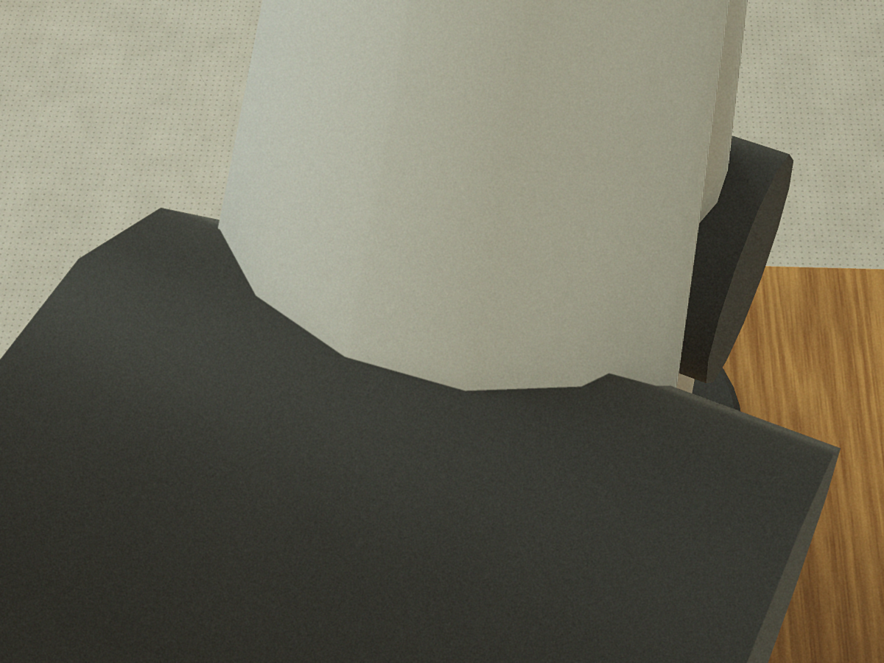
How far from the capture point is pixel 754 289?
2.531 ft

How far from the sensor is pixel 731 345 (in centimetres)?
76.3

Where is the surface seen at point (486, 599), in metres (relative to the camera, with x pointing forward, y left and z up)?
(0.222, -0.006, -0.035)

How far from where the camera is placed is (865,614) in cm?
83.0

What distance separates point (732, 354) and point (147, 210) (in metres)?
1.258

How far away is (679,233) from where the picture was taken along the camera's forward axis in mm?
271

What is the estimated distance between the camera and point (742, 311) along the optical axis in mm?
757

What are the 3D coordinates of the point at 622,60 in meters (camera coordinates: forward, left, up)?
(0.261, -0.028, 0.042)

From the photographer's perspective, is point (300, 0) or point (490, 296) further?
point (300, 0)

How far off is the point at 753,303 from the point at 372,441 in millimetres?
734

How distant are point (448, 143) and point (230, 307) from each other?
1.61 inches

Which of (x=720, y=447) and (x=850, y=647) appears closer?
(x=720, y=447)

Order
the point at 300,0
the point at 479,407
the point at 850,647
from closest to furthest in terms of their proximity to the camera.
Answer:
the point at 479,407
the point at 300,0
the point at 850,647

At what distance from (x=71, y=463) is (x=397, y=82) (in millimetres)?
74

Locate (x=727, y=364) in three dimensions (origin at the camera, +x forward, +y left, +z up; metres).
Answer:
(0.921, -0.156, -0.018)

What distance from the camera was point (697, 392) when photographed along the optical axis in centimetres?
86.8

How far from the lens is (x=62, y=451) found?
9.42 inches

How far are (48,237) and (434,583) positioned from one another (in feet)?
6.164

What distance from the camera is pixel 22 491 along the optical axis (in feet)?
0.784

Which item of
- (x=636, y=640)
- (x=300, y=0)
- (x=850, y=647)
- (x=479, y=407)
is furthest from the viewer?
(x=850, y=647)

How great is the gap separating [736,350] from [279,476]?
718 millimetres

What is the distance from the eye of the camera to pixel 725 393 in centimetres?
86.7
